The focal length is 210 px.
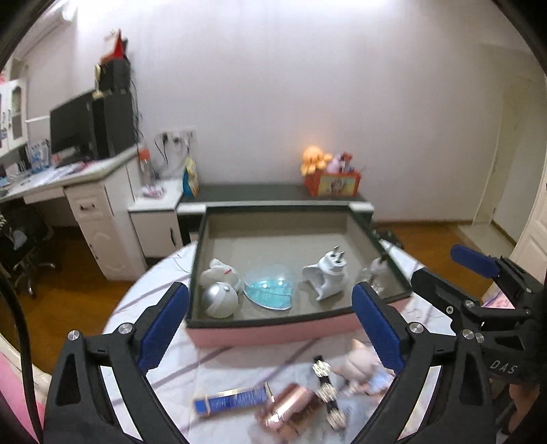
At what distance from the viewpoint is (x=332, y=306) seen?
0.839 feet

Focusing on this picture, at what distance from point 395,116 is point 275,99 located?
0.907 meters

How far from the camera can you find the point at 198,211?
104.6 centimetres

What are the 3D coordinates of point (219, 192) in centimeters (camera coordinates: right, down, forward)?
(-29.2, -19.8, 123.8)

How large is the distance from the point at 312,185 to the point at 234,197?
47.9 cm

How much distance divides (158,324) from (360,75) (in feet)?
5.093

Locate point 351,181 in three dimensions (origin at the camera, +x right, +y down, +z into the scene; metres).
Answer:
(0.520, -0.268, 1.223)

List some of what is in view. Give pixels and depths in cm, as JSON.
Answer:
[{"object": "orange toy box", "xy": [333, 182], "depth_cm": 121.2}, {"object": "tray", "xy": [273, 323], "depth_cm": 18.7}]

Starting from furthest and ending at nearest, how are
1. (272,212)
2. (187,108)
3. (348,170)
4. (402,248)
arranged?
(402,248) → (348,170) → (187,108) → (272,212)

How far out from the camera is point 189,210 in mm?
1042

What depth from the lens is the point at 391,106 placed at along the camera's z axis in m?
1.155

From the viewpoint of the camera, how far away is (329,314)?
19.4 centimetres

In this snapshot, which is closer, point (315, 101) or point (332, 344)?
point (332, 344)

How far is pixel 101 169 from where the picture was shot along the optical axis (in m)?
0.700

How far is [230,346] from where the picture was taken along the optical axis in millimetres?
205

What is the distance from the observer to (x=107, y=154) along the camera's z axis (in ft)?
2.690

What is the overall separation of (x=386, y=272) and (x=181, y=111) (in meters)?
1.295

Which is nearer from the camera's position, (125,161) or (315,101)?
(125,161)
